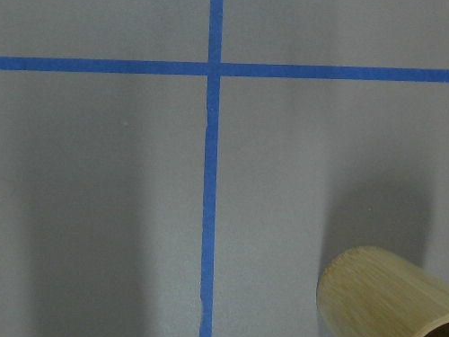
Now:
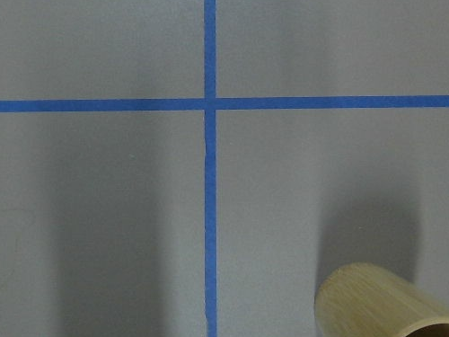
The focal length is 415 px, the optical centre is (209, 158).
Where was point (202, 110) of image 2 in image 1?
[205, 76]
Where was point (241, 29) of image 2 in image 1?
out of view
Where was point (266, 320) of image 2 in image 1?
[265, 304]
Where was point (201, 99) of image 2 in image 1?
[205, 63]
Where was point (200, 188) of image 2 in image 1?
[200, 161]
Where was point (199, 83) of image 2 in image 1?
[203, 45]
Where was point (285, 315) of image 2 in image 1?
[285, 300]
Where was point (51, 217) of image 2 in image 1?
[35, 188]
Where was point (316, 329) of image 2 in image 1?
[317, 314]
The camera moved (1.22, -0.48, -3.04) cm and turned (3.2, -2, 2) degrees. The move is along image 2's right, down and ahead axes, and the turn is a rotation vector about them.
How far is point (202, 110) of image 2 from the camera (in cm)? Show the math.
In image 1: (205, 76)
Lens distortion: small
Corrected for the turn = (205, 76) rotated by (-3.2, 2, -2) degrees = (217, 100)
Disparity in x = 217 - 202 = 15 px
Pixels from centre = 217 - 209 = 8 px
Depth = (focal length * move right - pixels from centre * move ahead) / disparity = (415 * 1.22 - 8 * (-3.04)) / 15 = (506.3 - (-24.32)) / 15 = 530.62 / 15 = 35.4 cm
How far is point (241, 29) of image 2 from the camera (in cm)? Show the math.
In image 1: out of view, so can't triangulate
Depth by eye ~ 35.8 cm
